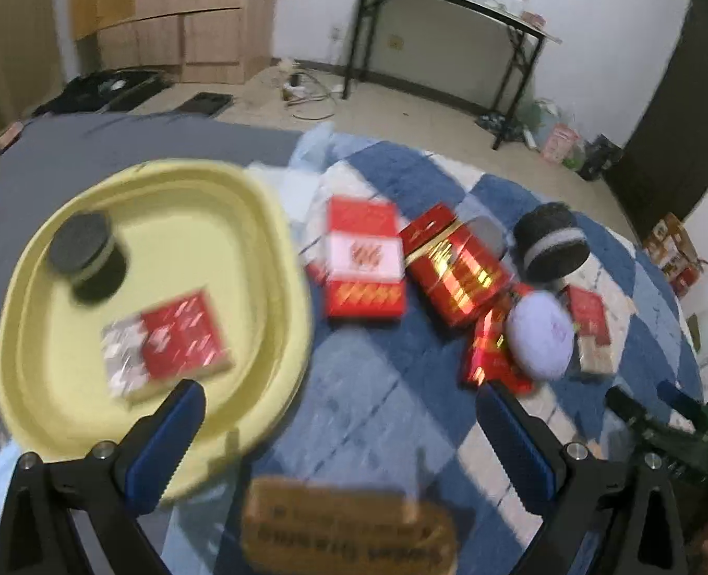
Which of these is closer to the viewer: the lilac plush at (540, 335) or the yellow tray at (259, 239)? lilac plush
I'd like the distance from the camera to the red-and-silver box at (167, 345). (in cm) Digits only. 18.6
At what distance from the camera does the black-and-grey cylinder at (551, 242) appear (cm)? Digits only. 24.0
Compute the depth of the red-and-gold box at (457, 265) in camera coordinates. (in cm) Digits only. 22.4
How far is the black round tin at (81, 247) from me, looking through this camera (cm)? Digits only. 18.1
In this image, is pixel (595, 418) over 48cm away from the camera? no
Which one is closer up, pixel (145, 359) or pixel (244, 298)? pixel (145, 359)
